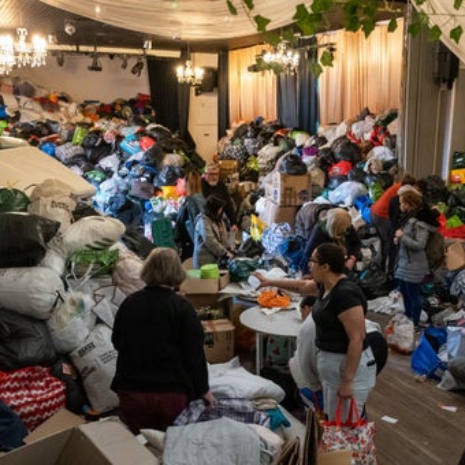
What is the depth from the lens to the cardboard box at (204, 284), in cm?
495.7
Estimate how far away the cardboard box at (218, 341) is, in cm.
468.0
